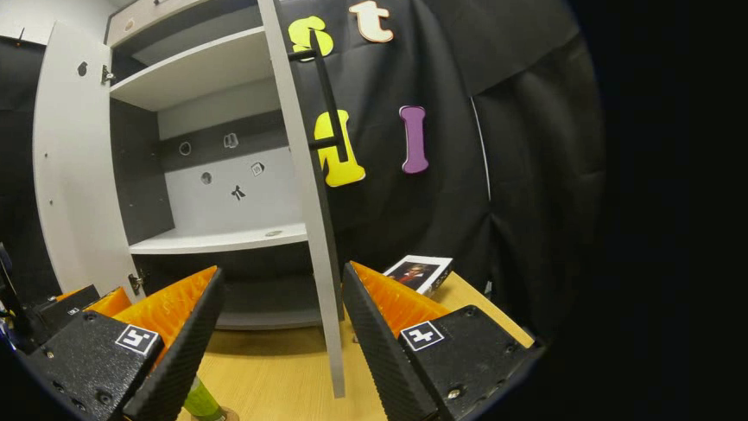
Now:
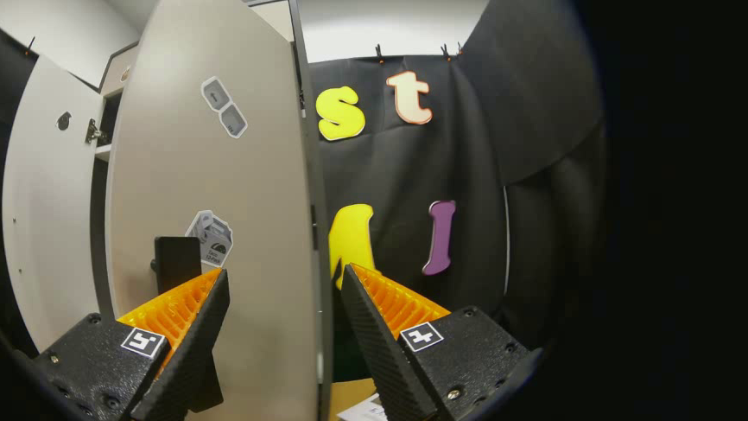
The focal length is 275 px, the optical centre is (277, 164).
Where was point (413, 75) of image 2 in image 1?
[373, 3]
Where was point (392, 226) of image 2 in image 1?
[367, 126]
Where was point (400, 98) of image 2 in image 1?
[362, 22]
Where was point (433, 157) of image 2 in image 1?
[398, 70]
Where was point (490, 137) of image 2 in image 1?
[452, 55]
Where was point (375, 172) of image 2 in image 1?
[346, 84]
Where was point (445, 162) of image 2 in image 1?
[410, 74]
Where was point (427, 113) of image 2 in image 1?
[388, 33]
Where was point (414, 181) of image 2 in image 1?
[383, 90]
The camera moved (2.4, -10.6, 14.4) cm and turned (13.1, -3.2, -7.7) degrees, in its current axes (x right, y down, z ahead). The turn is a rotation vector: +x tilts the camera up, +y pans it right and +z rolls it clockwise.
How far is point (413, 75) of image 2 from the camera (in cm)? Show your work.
Match in image 1: (373, 3)
Lens distortion: too large to triangulate
Depth by eye ≈ 103.6 cm
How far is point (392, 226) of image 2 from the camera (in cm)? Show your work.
Match in image 1: (367, 126)
Lens distortion: too large to triangulate
Depth by eye ≈ 78.8 cm
